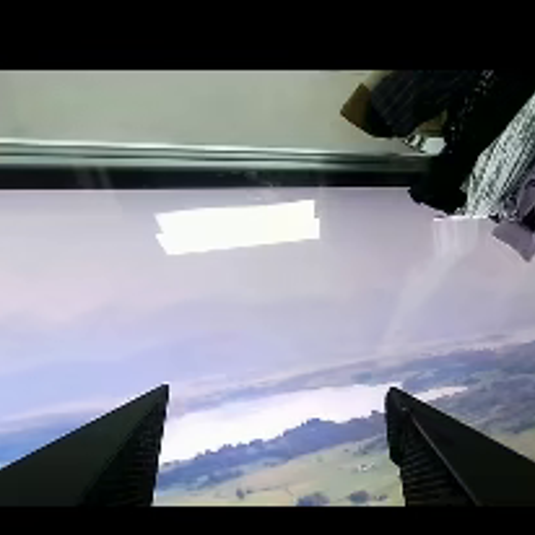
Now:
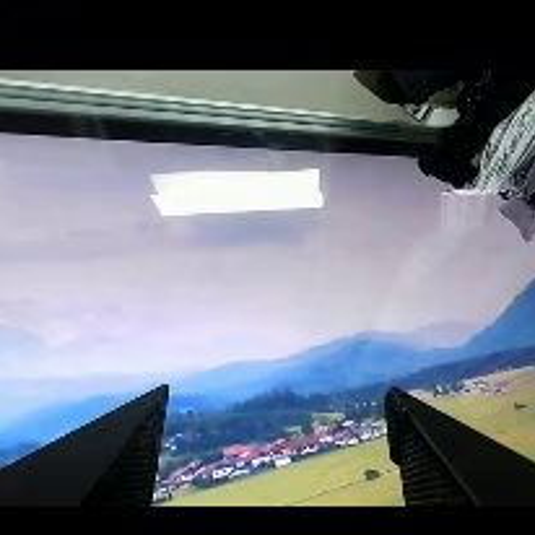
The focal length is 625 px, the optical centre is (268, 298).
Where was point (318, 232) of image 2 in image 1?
[315, 263]
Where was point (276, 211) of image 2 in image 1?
[275, 246]
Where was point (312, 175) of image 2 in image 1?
[308, 210]
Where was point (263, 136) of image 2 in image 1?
[259, 176]
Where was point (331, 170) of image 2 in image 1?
[326, 204]
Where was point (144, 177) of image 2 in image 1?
[147, 220]
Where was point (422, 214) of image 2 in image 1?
[415, 240]
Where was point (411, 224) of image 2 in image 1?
[406, 251]
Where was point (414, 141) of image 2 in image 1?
[404, 172]
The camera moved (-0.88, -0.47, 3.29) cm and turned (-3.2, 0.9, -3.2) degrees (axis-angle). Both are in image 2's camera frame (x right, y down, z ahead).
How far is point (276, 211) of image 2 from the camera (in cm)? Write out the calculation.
In image 1: (275, 246)
Lens distortion: small
Corrected for the turn = (275, 246) rotated by (3.2, -0.9, 3.2) degrees = (269, 211)
Disparity in x = 269 − 276 = -7 px, too small to triangulate
Depth ≈ 75.5 cm
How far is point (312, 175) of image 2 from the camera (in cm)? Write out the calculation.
In image 1: (308, 210)
Lens distortion: small
Corrected for the turn = (308, 210) rotated by (3.2, -0.9, 3.2) degrees = (304, 176)
Disparity in x = 304 − 312 = -8 px, too small to triangulate
Depth ≈ 83.4 cm
